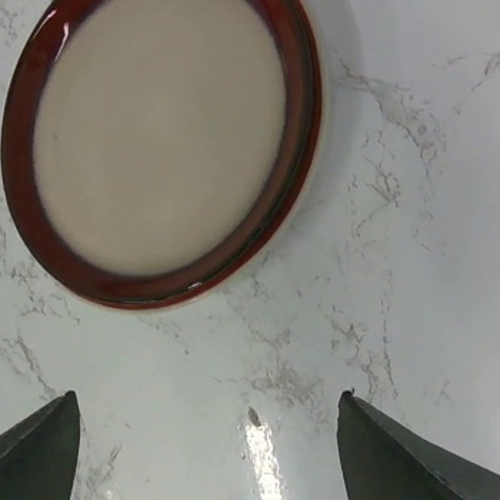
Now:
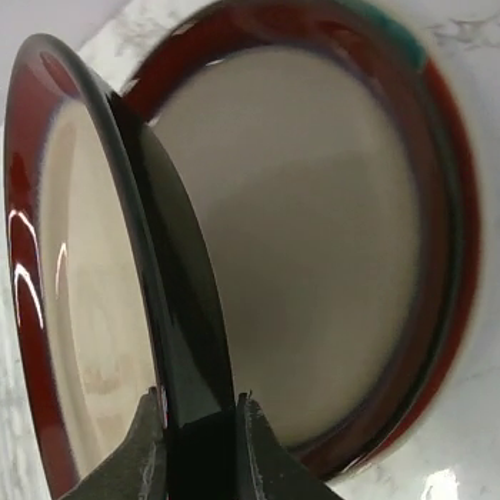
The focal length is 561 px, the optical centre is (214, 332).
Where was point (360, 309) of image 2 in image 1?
[248, 136]
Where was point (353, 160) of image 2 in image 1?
[241, 40]
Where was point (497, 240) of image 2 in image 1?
[329, 111]
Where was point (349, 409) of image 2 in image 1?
[242, 206]
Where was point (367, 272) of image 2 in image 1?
[252, 111]
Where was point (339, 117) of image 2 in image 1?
[231, 13]
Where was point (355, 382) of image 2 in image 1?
[245, 186]
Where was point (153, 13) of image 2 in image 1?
out of view
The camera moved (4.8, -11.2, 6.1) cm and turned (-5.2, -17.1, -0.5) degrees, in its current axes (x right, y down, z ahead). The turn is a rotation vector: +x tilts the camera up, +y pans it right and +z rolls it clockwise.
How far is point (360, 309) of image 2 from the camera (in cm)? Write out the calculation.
Match in image 1: (248, 136)
Lens distortion: small
With the camera's turn undone = (248, 136) rotated by (5.2, 17.1, 0.5) degrees = (432, 62)
Parallax in y = 62 - 309 = -247 px
Pixels from centre = 62 - 332 = -270 px
Depth = (focal length * move down - pixels from centre * move ahead) / parallax = (561 * (-11.2) - (-270) * 6.1) / (-247) = (-6283.2 - (-1647)) / (-247) = -4636.2 / (-247) = 18.8 cm
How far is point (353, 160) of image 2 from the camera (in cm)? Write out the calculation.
Match in image 1: (241, 40)
Lens distortion: small
With the camera's turn undone = (241, 40) rotated by (5.2, 17.1, 0.5) degrees = (427, -49)
Parallax in y = -49 - 160 = -209 px
Pixels from centre = -49 - 332 = -381 px
Depth = (focal length * move down - pixels from centre * move ahead) / parallax = (561 * (-11.2) - (-381) * 6.1) / (-209) = (-6283.2 - (-2324.1)) / (-209) = -3959.1 / (-209) = 18.9 cm
